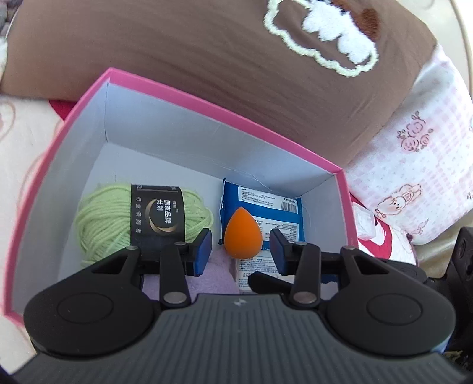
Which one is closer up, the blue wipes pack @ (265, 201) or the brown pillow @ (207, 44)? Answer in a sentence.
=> Of the brown pillow @ (207, 44) and the blue wipes pack @ (265, 201), the one nearer the lens is the brown pillow.
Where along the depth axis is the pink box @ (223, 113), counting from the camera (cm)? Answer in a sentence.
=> The distance from the camera to the pink box @ (223, 113) is 19.9 cm.
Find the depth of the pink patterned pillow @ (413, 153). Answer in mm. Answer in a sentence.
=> In this image, the depth of the pink patterned pillow @ (413, 153) is roughly 332 mm.
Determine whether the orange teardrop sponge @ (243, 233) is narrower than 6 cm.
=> Yep.
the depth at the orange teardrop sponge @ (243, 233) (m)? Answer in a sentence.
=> In this image, the depth of the orange teardrop sponge @ (243, 233) is roughly 0.206 m.
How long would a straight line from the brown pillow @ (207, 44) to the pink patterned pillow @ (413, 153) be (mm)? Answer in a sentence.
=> As the crow flies, the brown pillow @ (207, 44) to the pink patterned pillow @ (413, 153) is 411 mm.
